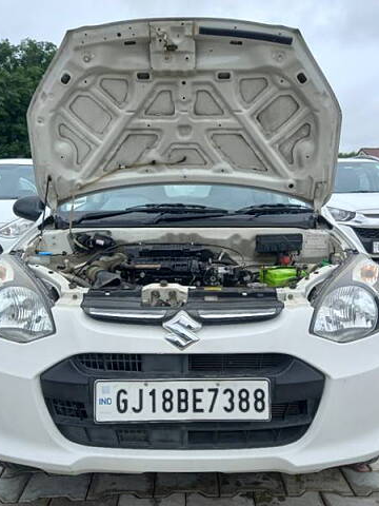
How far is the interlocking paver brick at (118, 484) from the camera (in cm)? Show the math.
Edges: (90, 485), (153, 485)
True size ≈ 27.1 cm
Apparent size = 153 − 90 = 63 px
Focal length ≈ 510 px
Distance from the camera = focal length × true size / apparent size = 510 × 27.1 / 63 = 219.4 cm
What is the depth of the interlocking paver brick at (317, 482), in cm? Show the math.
Edges: (283, 483), (346, 481)
True size ≈ 27.3 cm
Apparent size = √((346 − 283)² + (483 − 481)²) = 63 px
Distance from the camera = focal length × true size / apparent size = 510 × 27.3 / 63 = 221.0 cm
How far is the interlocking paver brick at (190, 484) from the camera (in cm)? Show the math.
Edges: (155, 484), (218, 484)
True size ≈ 27.2 cm
Apparent size = 218 − 155 = 63 px
Distance from the camera = focal length × true size / apparent size = 510 × 27.2 / 63 = 220.2 cm
